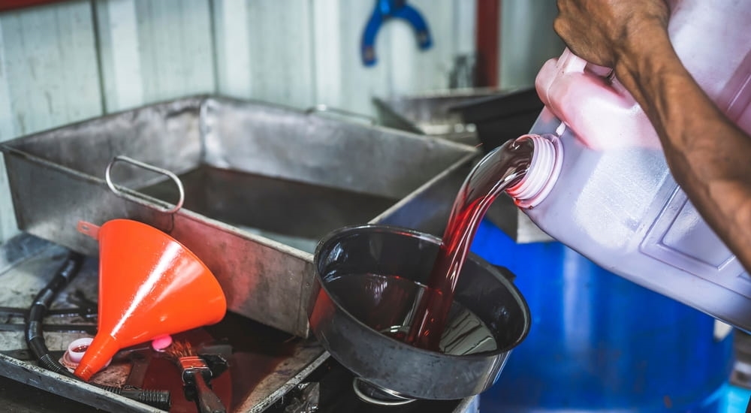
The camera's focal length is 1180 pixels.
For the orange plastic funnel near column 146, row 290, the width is 0.18 m.
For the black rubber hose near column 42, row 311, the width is 0.02 m.
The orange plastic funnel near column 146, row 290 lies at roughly 1.35 m from the camera.
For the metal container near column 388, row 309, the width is 0.22 m.
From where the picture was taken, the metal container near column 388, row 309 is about 1.30 m away.
